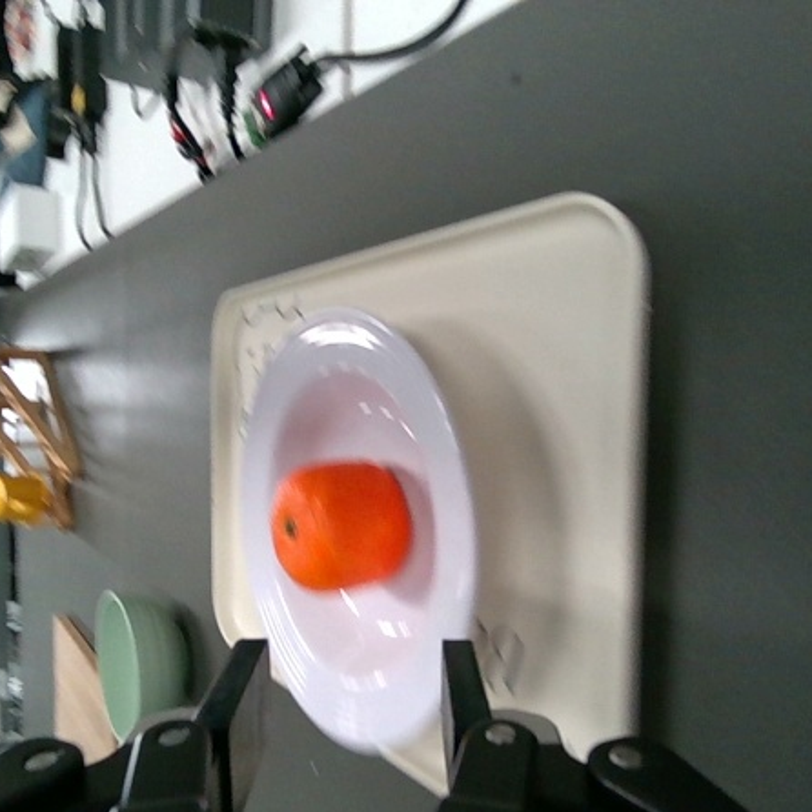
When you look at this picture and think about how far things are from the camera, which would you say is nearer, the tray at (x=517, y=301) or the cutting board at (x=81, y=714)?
tray
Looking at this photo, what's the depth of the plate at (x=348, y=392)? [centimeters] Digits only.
38.4
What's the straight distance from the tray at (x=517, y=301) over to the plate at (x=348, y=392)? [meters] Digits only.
0.117
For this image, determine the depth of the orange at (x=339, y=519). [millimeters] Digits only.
333
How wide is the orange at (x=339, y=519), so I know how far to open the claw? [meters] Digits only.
0.068
